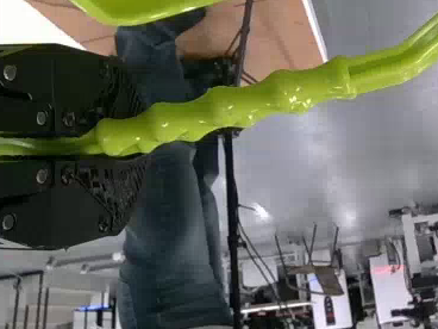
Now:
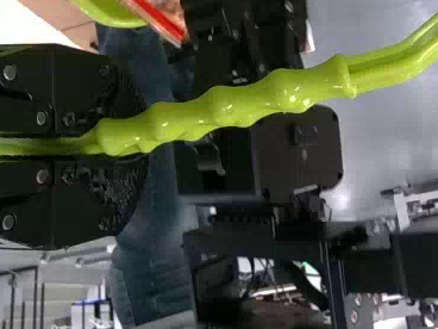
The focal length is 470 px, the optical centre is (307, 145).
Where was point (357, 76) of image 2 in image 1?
moved
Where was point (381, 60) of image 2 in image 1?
moved
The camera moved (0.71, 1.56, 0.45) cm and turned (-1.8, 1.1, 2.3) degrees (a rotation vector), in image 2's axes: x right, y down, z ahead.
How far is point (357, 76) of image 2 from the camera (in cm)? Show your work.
Same point in image 1: it moved, so can't triangulate
Estimated depth ≈ 14.0 cm
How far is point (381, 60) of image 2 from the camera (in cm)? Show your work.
Same point in image 1: it moved, so can't triangulate
Estimated depth ≈ 14.0 cm
